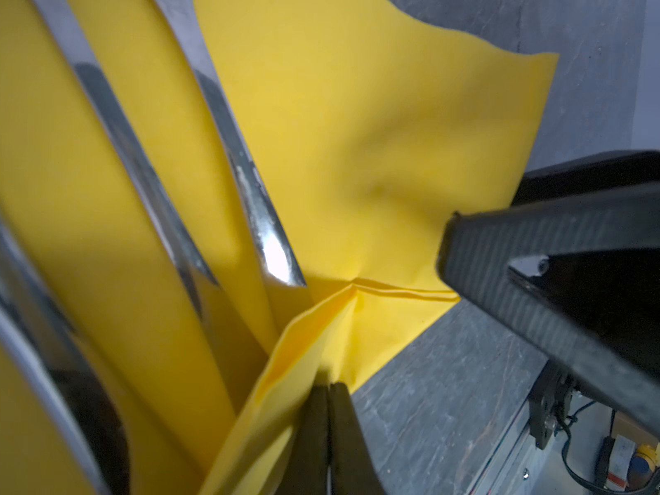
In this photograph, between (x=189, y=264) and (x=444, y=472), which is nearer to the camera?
(x=189, y=264)

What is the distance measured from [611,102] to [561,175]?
1.022 ft

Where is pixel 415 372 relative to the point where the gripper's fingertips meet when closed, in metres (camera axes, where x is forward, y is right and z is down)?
(0.041, 0.044, 0.007)

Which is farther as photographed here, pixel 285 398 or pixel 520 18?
pixel 520 18

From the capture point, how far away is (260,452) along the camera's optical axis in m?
0.07

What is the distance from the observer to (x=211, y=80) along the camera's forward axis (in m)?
0.06

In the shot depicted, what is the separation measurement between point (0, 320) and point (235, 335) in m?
0.04

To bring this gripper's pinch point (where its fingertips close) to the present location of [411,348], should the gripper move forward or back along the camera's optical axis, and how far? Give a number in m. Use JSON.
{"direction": "forward", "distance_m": 0.037}

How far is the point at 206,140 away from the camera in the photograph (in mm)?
64

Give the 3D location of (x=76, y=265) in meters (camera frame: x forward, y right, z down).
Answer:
(0.054, -0.051, 0.003)

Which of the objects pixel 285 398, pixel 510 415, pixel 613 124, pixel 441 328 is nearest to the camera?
pixel 285 398

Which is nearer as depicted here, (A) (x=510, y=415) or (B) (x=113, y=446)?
(B) (x=113, y=446)

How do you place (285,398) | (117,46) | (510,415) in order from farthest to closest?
(510,415) → (285,398) → (117,46)

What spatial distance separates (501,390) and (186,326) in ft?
0.74

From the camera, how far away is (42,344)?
0.05 m

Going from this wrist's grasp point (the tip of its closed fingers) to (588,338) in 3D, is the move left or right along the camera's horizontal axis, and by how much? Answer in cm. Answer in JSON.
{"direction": "right", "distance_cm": 6.2}

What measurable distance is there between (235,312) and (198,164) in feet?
0.12

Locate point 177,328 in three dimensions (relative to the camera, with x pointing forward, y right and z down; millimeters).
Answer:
(67, -37, 19)

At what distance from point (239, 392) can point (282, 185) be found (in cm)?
5.6

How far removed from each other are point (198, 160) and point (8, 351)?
4.9cm

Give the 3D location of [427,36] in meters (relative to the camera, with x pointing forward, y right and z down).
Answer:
(0.104, 0.037, -0.074)

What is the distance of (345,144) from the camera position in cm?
8.7

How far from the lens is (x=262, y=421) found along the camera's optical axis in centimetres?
7.0

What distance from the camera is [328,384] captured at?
0.309 ft

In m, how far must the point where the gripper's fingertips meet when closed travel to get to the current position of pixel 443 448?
0.12

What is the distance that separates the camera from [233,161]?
69 mm

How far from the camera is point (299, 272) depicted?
0.09 metres
